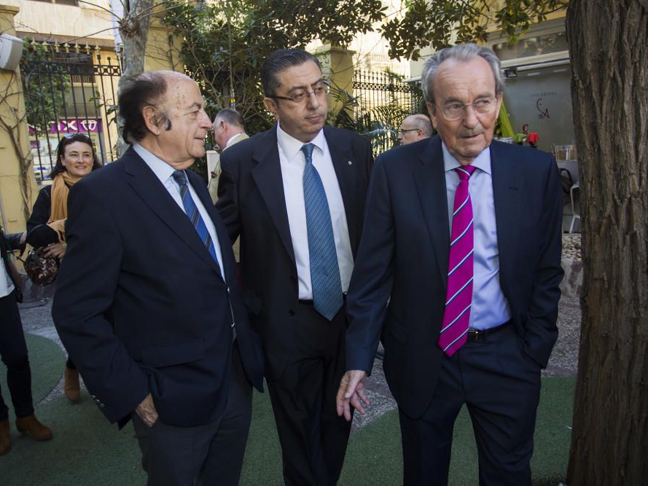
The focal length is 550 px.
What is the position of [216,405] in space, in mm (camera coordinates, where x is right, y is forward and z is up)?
(-400, 2066, -607)

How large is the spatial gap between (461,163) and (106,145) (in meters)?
20.8

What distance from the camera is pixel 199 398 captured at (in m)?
1.98

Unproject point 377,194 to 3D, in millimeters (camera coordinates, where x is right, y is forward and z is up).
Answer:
(202, 2067, 180)

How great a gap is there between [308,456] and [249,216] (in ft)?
3.94

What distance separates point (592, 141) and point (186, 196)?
1.59 meters

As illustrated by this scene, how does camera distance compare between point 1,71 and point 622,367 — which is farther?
point 1,71

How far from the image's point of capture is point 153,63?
30.1ft

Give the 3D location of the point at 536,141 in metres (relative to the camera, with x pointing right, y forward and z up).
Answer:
(3.82, 9.91, 1.82)

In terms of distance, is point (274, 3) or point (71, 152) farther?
point (274, 3)

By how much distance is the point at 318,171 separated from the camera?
8.70 ft

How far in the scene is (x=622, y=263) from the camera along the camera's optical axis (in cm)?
213

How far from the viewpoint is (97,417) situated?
4.06m

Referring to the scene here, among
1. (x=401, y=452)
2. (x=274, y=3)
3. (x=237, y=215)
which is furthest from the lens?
(x=274, y=3)

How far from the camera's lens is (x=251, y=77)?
9748 millimetres

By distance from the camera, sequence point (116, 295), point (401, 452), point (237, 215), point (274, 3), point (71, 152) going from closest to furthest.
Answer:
1. point (116, 295)
2. point (237, 215)
3. point (401, 452)
4. point (71, 152)
5. point (274, 3)

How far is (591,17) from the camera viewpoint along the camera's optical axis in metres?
2.06

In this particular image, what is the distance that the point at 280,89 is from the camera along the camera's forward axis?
2624mm

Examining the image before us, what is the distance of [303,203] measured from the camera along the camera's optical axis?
2.58m

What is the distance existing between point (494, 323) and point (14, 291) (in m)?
3.21

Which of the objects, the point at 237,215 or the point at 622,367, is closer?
the point at 622,367

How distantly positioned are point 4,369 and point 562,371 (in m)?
4.85

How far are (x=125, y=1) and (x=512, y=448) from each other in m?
6.81
